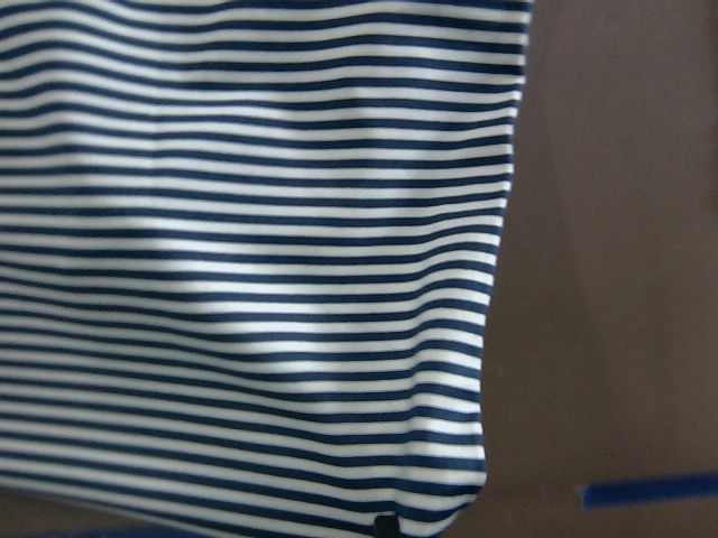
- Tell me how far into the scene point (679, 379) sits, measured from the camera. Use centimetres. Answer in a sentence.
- The z-distance from the camera to point (679, 379) is 20.6 centimetres.
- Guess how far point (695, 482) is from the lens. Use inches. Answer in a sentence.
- The camera is separated from point (695, 482) by 8.2 inches.
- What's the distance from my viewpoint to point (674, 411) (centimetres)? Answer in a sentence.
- The z-distance from the camera to point (674, 411) is 20.7 centimetres.
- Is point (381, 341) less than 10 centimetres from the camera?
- no
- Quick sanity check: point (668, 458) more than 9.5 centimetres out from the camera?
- yes
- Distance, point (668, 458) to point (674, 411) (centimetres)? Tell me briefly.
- Straight-line distance, point (668, 458) to point (674, 411): 2.0 centimetres.
